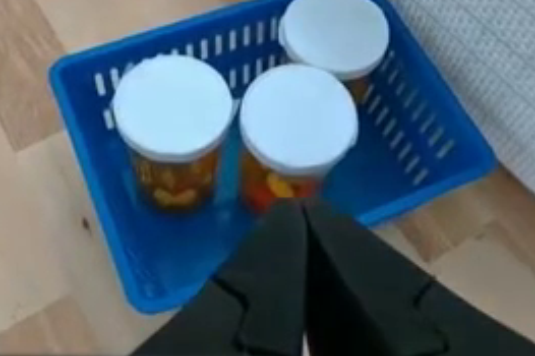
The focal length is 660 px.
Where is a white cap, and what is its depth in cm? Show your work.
Pixel: (300, 121)
Edge pixels: (241, 121), (357, 121)
Apparent size = 357 - 241 = 116 px
Actual size ≈ 4.5 cm
Depth = focal length × actual size / apparent size = 660 × 4.5 / 116 = 25.6 cm
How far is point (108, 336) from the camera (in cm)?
27.4
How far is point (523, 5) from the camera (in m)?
0.267
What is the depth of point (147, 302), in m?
0.227
